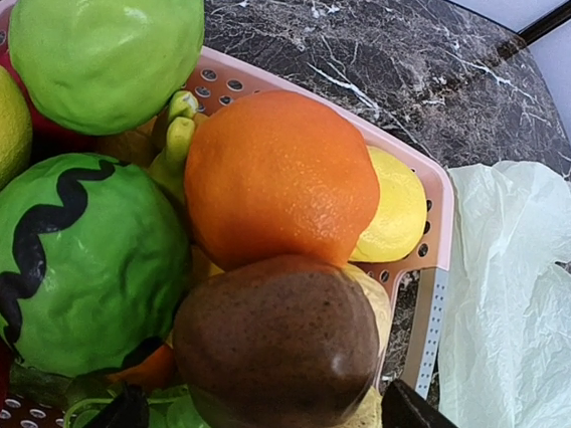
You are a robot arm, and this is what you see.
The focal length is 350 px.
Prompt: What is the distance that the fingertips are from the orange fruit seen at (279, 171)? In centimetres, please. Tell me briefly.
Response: My estimate: 6.8 centimeters.

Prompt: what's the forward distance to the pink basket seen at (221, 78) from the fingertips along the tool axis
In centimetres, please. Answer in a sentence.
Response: That'd be 12.2 centimeters.

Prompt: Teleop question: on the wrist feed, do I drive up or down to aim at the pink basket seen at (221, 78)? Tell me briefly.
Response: Up from the camera's view.

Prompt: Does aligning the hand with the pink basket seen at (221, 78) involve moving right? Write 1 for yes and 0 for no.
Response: 0

